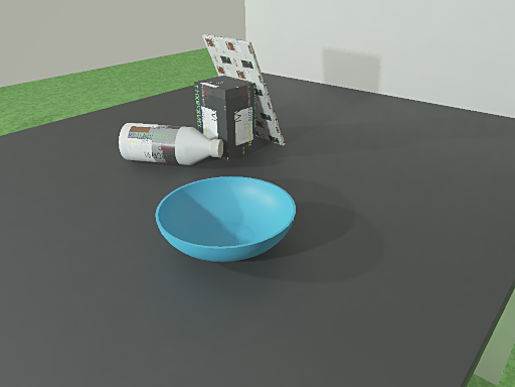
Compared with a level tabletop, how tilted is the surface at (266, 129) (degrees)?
67 degrees.
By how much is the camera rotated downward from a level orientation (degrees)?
28 degrees.
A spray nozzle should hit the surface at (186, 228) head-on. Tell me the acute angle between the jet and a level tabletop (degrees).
59 degrees.
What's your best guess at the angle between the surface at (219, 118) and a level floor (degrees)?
90 degrees.
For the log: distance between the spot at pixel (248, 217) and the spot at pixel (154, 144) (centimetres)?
23.7 cm.
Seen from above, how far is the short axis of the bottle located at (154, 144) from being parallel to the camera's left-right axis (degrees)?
76 degrees.
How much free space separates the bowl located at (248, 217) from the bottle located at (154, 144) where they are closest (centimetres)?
12.3 cm.
